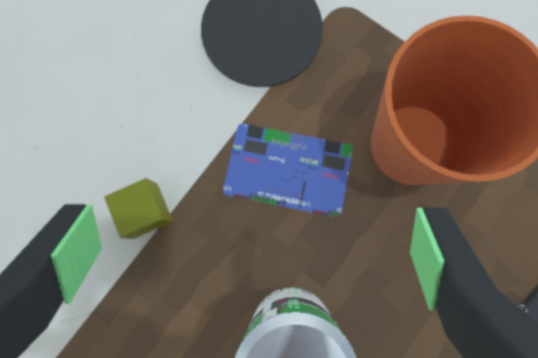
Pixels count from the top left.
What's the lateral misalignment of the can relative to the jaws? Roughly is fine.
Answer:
right: 1cm
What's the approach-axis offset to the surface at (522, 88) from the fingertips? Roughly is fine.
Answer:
15cm
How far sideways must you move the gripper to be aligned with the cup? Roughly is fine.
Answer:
right: 12cm
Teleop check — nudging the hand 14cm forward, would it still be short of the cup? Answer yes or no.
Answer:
yes
